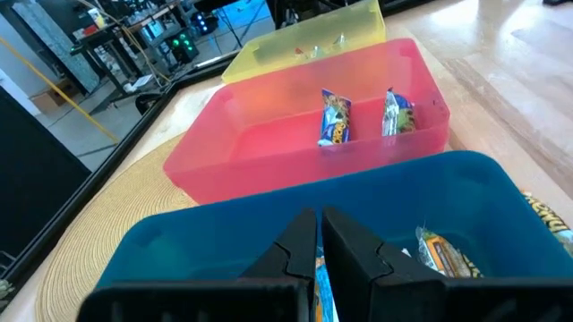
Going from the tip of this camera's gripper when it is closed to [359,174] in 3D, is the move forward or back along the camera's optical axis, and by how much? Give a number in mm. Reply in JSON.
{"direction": "forward", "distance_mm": 82}

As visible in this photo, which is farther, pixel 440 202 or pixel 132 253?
pixel 132 253

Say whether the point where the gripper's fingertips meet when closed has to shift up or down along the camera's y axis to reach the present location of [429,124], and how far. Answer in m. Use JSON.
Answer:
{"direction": "up", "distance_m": 0.055}

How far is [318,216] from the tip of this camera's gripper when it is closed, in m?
0.101

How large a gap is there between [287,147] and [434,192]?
0.207 metres

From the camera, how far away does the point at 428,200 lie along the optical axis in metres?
0.195

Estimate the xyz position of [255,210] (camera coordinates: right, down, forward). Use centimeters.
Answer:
(-2.4, 3.4, 21.4)

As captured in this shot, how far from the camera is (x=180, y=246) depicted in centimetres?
24.5

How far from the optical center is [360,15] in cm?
53.0

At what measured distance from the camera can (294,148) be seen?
1.190ft

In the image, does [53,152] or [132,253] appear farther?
[53,152]

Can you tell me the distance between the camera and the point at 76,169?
2.401 metres

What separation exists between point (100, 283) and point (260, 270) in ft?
0.660

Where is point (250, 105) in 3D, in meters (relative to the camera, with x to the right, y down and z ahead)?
(-0.056, -0.087, 0.426)

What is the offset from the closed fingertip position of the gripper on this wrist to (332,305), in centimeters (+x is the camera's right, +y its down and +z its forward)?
(1.7, 6.8, 6.9)

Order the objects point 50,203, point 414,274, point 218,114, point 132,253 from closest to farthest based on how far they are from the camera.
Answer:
point 414,274
point 132,253
point 218,114
point 50,203

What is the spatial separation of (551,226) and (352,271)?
17.8 centimetres

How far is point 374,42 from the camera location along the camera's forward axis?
41.5 cm

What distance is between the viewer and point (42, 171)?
6.894ft

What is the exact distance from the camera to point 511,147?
252 mm

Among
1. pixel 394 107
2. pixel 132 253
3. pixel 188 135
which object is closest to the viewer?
pixel 132 253

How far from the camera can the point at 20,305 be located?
12.98 inches

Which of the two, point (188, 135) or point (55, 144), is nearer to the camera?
point (188, 135)

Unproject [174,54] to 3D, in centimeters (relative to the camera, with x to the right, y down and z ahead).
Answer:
(-176.1, -170.3, 443.7)

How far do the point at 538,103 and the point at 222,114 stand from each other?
36.1cm

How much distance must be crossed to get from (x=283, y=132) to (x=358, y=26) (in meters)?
0.272

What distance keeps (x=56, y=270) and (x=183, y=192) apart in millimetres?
177
